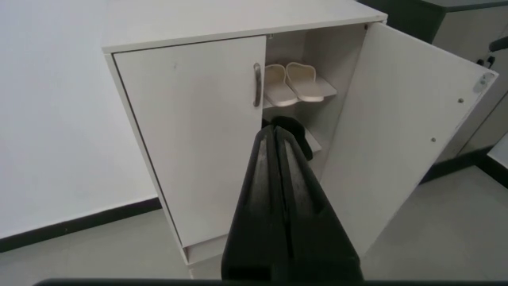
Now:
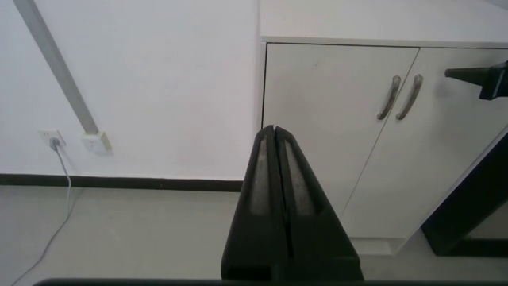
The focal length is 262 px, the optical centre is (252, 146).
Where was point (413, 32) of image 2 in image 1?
[258, 21]
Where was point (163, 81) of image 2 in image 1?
[31, 113]
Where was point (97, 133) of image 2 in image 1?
out of view
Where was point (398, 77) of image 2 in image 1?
[257, 64]
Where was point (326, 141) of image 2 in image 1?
[215, 138]
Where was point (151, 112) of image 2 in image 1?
[27, 150]
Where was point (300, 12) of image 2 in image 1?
[148, 16]
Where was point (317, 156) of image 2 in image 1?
[212, 154]
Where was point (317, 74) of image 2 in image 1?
[179, 75]
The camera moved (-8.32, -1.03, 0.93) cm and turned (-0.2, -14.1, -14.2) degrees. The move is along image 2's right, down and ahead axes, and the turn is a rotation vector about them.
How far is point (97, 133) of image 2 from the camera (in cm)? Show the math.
Match in image 1: out of view, so can't triangulate
Estimated depth ≈ 83.2 cm
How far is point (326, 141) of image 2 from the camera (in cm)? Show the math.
Match in image 1: (215, 138)
Lens distortion: small
Corrected for the turn = (215, 138) rotated by (0.2, 14.1, 14.2) degrees = (282, 136)
Shift in x = 282 − 326 = -44 px
Pixels from centre = 282 − 252 = 30 px
Depth = (focal length × move right − pixels from centre × move ahead) ÷ shift = (262 × (-8.32) − 30 × 0.93) ÷ (-44) = (-2179.84 − 27.9) ÷ (-44) = -2207.74 ÷ (-44) = 50.2 cm
